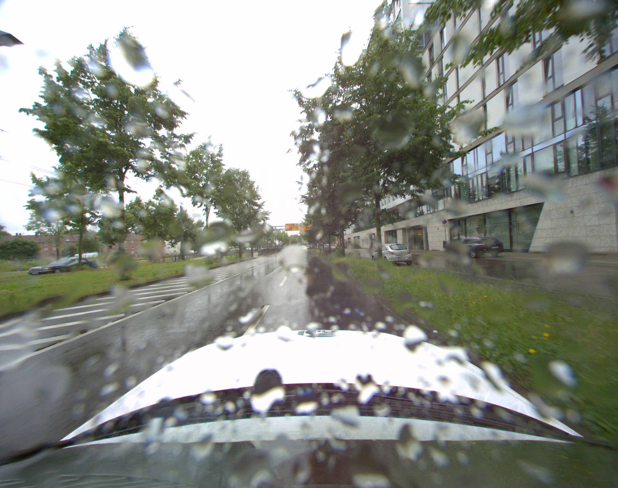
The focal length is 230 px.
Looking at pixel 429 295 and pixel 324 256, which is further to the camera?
pixel 324 256

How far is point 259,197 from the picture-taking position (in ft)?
99.0

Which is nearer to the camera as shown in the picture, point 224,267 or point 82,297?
point 82,297

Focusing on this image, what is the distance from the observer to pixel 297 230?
182 feet

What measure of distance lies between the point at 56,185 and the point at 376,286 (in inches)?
1057

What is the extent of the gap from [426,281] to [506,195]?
17.9 metres

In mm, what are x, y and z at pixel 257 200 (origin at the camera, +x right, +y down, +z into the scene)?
(-7112, -5263, 29222)

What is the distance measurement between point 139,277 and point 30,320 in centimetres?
673

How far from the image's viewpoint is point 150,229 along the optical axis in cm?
3064

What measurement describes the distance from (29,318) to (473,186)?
28.8m

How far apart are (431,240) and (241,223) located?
24.3 m

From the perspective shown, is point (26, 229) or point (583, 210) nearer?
point (583, 210)

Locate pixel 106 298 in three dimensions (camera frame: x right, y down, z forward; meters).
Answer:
(-6.78, 1.80, 7.57)

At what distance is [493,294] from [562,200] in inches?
674

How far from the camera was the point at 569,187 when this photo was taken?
47.0 ft

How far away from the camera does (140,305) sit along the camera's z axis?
6.44 meters

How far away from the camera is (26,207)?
18.7 meters

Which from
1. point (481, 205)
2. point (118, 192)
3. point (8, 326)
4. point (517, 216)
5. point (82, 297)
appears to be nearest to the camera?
point (8, 326)

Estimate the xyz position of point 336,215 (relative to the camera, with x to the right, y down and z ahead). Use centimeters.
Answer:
(235, -272, 2342)

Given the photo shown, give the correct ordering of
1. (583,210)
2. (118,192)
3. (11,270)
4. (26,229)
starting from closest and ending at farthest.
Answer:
(118,192) < (583,210) < (26,229) < (11,270)

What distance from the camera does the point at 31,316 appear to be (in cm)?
575

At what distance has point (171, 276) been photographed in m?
12.4

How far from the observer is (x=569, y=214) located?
14335 mm
